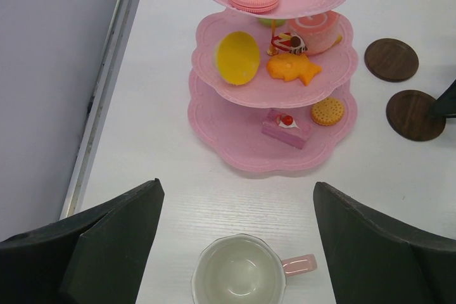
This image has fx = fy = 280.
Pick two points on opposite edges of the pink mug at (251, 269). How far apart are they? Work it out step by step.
Physical span ≈ 11.3 cm
Edges: (196, 269), (315, 269)
Apparent span = 315 − 196 = 119 px
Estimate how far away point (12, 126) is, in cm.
34.0
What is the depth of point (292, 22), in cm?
30.7
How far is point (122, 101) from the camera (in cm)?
44.5
